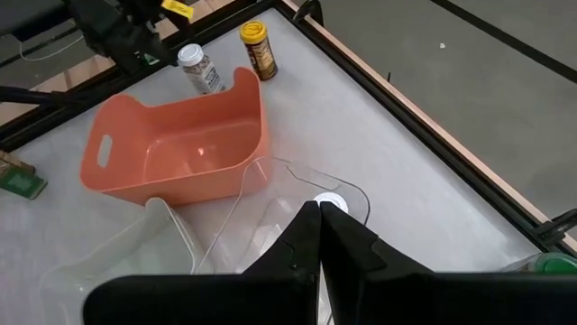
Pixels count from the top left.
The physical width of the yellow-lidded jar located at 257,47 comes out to 0.044 metres.
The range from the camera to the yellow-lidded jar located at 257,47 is 0.527 metres.
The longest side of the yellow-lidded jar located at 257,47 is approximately 0.112 metres.
